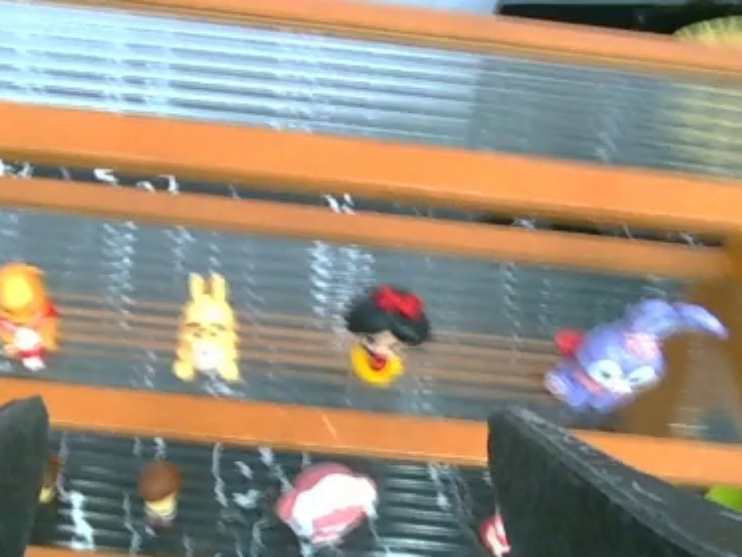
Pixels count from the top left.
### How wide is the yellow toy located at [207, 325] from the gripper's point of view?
Something like 2.5 cm.

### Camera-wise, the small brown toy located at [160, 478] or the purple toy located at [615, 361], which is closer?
The purple toy sits closer.

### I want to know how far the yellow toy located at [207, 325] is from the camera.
Close to 34.3 cm.

